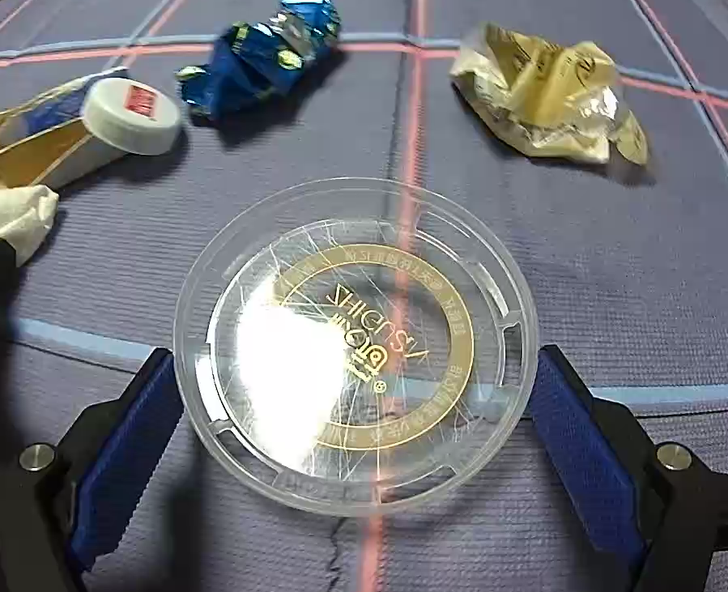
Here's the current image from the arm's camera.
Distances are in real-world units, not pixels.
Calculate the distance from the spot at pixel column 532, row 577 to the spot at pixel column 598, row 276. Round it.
10 cm

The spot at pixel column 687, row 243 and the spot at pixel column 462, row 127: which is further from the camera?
The spot at pixel column 462, row 127

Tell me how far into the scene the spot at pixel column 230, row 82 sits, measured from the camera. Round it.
17 cm

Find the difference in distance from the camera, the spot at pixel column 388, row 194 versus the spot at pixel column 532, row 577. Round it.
3 cm

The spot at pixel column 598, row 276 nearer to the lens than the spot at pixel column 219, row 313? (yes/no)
No

